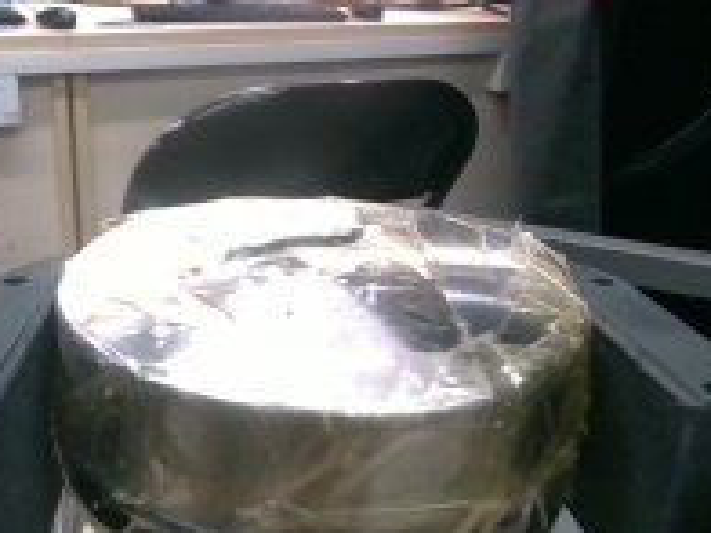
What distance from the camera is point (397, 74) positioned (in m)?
1.701

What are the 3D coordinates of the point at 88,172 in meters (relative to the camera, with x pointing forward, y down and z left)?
(1.513, -0.189, 0.532)

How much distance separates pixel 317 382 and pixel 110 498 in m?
0.023

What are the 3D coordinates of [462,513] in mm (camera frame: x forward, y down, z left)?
(72, 22, -9)

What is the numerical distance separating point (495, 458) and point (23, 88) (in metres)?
1.489

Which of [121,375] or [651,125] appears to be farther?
[651,125]

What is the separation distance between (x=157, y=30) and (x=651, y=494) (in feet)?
5.085

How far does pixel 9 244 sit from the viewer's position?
4.833ft

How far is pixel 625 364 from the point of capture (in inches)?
3.27

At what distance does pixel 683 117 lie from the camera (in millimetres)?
1494

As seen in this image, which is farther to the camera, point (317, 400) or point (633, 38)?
point (633, 38)

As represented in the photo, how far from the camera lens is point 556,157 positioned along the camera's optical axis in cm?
151.3

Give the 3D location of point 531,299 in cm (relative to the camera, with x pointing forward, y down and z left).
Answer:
(8.6, 0.3, -1.8)

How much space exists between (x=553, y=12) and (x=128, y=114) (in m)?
0.804

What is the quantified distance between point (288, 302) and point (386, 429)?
0.065ft

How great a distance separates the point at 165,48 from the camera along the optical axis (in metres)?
1.490

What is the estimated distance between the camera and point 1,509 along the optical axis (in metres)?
0.068

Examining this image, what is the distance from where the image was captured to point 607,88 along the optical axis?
1520 mm

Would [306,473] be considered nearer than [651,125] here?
Yes

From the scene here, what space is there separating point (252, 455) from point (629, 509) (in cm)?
4.0

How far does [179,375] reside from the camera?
68 mm
